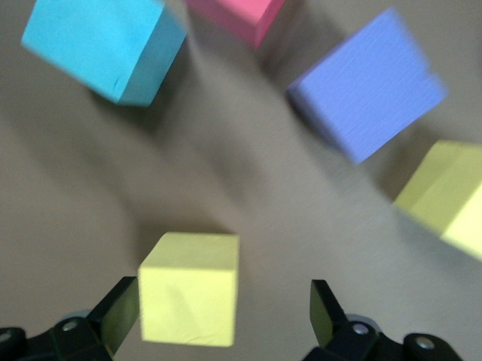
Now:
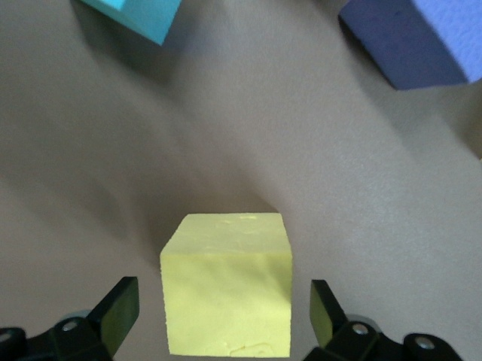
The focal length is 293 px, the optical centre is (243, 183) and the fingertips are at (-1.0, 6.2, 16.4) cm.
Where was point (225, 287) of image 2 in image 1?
[186, 293]
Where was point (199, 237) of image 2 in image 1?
[171, 253]
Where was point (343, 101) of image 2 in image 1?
[288, 153]
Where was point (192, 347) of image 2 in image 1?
[160, 336]
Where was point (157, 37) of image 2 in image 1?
[146, 103]
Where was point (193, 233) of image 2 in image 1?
[167, 250]
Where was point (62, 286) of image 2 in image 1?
[62, 284]
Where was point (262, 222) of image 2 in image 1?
[220, 243]
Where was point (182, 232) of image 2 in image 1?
[159, 248]
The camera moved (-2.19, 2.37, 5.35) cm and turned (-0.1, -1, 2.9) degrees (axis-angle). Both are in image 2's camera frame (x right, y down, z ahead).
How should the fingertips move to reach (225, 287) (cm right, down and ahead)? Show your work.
Same point in image 1: (186, 293)
Lens distortion: small
With the camera's turn undone = (186, 293) rotated by (0.1, 1, -2.9) degrees = (197, 295)
Disparity in x = 197 - 225 = -28 px
Pixels from centre = 197 - 243 = -46 px
Depth = (focal length · move right - pixels from centre · move ahead) / disparity = (293 · (-2.19) - (-46) · 5.35) / (-28) = (-641.67 - (-246.1)) / (-28) = -395.57 / (-28) = 14.1 cm
Right of the camera = (x - centre x) · depth / focal length = (225 - 243) · 14.1 / 293 = -0.9 cm
Down from the camera = (y - centre y) · depth / focal length = (287 - 183) · 14.1 / 293 = 5.0 cm
From the fingertips = (right, down, depth) - fingertips = (-0.9, 5.0, 14.1) - (-1.0, 6.2, 16.4) = (0.1, -1.2, -2.3) cm
Between the fingers? maybe
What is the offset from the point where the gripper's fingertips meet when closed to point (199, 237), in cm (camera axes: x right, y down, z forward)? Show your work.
Same point in image 1: (171, 253)
Lens distortion: small
With the camera's turn undone = (171, 253) rotated by (0.1, 1, -2.9) degrees = (180, 256)
Disparity in x = 180 - 199 = -19 px
Pixels from centre = 180 - 243 = -63 px
Depth = (focal length · move right - pixels from centre · move ahead) / disparity = (293 · (-2.19) - (-63) · 5.35) / (-19) = (-641.67 - (-337.05)) / (-19) = -304.62 / (-19) = 16.0 cm
Right of the camera = (x - centre x) · depth / focal length = (199 - 243) · 16.0 / 293 = -2.4 cm
Down from the camera = (y - centre y) · depth / focal length = (237 - 183) · 16.0 / 293 = 2.9 cm
From the fingertips = (right, down, depth) - fingertips = (-2.4, 2.9, 16.0) - (-1.0, 6.2, 16.4) = (-1.4, -3.3, -0.4) cm
Between the fingers? no
